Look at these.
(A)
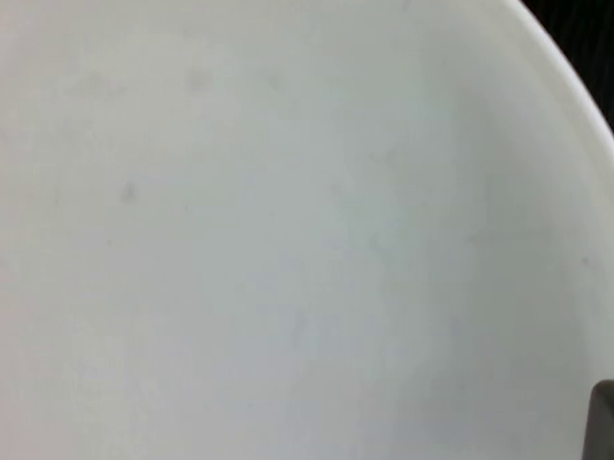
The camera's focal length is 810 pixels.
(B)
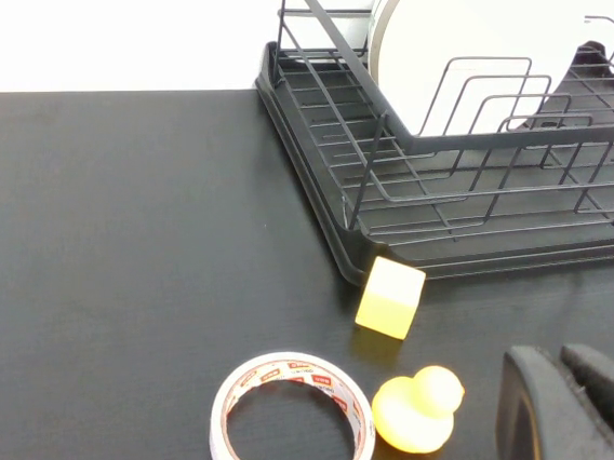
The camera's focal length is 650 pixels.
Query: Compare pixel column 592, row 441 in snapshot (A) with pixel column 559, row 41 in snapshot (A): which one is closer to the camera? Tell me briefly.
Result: Pixel column 592, row 441 in snapshot (A), by the look of it.
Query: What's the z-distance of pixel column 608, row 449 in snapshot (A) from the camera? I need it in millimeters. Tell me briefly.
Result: Its depth is about 100 millimeters.
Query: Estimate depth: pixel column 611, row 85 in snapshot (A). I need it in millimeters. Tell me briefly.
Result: I'd estimate 334 millimeters.
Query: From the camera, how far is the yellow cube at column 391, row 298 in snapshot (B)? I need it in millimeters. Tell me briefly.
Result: Depth: 441 millimeters.
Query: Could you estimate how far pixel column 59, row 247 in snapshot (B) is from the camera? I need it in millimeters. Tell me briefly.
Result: It's roughly 478 millimeters from the lens.
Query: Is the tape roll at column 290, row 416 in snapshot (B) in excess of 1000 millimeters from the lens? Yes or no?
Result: no
